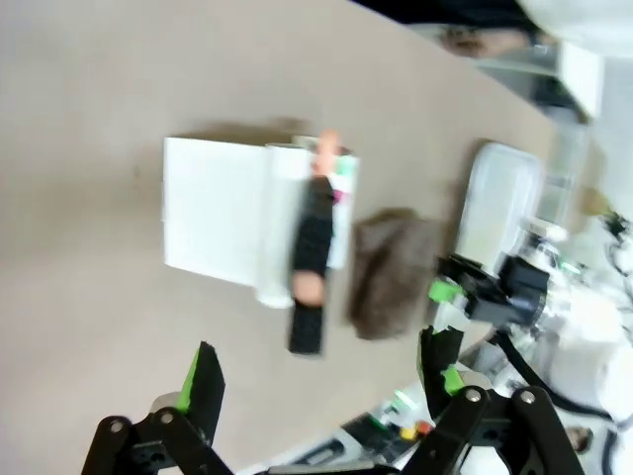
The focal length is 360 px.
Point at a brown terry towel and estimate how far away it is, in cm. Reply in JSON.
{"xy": [397, 249], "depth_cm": 44.0}
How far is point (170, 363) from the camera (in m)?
0.309
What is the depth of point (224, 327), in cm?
33.6
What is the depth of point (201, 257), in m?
0.263
